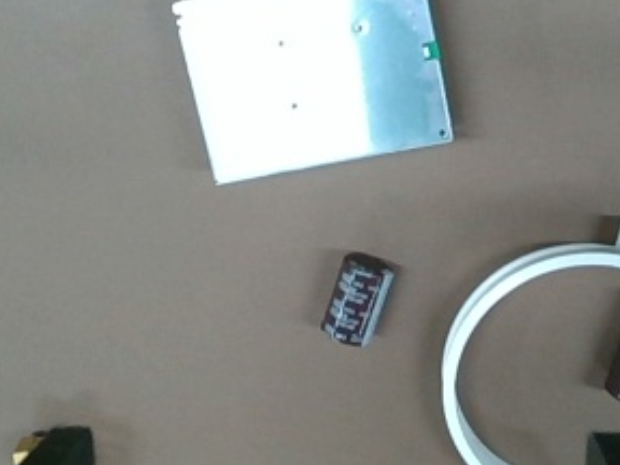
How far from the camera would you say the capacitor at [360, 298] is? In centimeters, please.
roughly 47.2 cm
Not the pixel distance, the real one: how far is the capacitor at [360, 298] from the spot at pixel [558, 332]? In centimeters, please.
roughly 12.2 cm
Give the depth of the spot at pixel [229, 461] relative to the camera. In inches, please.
roughly 21.4 in
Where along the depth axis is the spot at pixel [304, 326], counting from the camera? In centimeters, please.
roughly 51.1 cm
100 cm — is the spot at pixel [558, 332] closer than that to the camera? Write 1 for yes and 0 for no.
1
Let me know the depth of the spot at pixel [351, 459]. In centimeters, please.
roughly 53.1 cm
